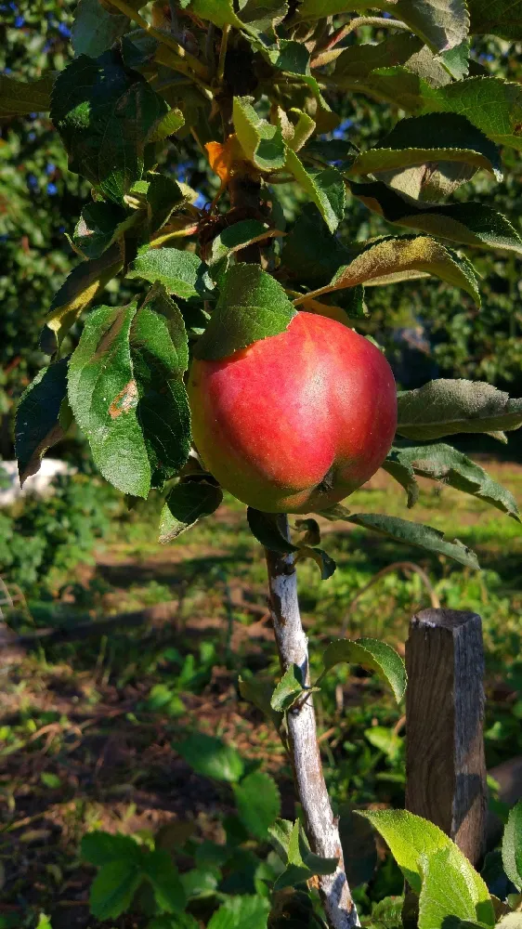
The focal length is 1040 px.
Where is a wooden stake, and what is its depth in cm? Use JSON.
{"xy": [447, 725], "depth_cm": 61.3}
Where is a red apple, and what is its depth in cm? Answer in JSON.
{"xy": [294, 416], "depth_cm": 41.0}
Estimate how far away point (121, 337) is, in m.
0.391
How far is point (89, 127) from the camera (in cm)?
40.4
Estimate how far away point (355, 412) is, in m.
0.422
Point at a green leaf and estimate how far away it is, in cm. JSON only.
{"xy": [134, 393], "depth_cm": 38.6}
